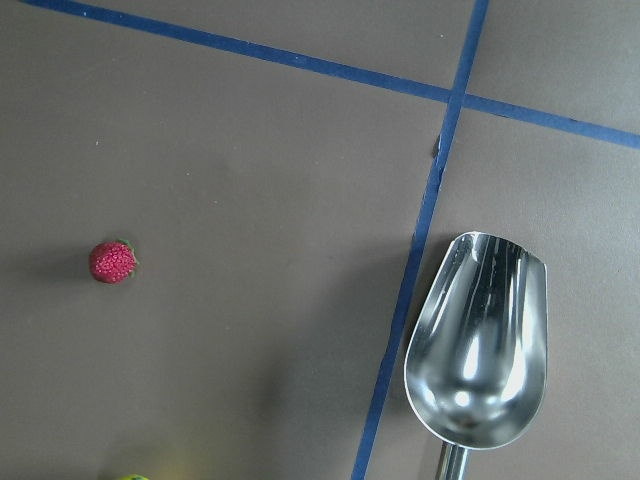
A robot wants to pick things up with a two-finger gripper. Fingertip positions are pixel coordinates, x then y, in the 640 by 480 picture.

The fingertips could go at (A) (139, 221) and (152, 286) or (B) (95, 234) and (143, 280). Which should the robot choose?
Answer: B

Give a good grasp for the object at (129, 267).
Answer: [[109, 228], [126, 293]]

